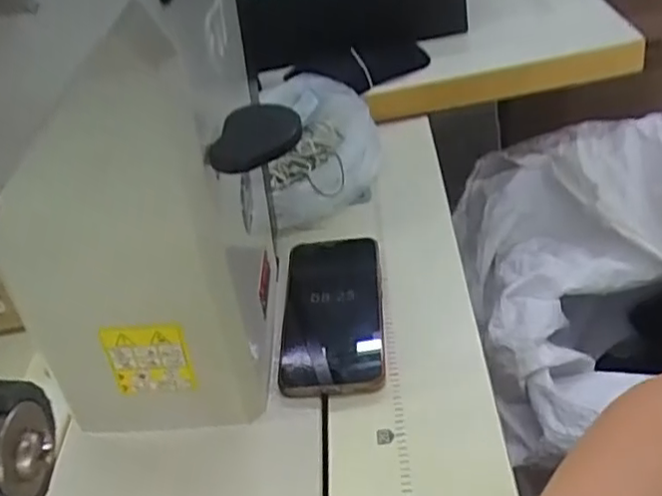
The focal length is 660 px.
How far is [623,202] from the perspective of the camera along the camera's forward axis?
76.3 cm

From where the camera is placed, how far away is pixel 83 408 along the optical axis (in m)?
0.429

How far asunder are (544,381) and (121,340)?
406 mm

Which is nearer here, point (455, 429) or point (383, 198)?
point (455, 429)

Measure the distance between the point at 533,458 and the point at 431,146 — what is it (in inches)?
12.15

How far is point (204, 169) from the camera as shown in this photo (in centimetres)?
33.9

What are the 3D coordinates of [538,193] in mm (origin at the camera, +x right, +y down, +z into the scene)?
(253, -66, 807)

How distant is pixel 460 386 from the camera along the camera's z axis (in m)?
0.461

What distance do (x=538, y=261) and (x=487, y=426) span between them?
33.5 cm

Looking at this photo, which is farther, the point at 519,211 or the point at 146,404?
the point at 519,211

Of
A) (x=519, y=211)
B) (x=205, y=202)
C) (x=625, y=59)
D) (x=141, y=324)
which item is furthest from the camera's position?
(x=519, y=211)

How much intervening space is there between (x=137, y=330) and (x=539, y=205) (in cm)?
55.6

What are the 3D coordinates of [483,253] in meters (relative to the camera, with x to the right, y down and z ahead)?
(0.175, 0.006, 0.762)

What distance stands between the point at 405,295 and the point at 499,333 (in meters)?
0.173

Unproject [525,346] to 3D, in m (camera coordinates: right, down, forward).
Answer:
(0.187, 0.094, 0.636)

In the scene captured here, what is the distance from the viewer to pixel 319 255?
0.556 m

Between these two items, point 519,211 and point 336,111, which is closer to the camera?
point 336,111

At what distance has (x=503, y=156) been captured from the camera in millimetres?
848

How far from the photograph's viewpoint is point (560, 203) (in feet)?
2.589

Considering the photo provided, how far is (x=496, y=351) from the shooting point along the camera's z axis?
2.107ft

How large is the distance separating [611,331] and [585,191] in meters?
0.216

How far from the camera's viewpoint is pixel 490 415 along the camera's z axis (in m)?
0.438

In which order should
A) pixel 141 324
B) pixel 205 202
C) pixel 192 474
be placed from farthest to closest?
pixel 192 474
pixel 141 324
pixel 205 202
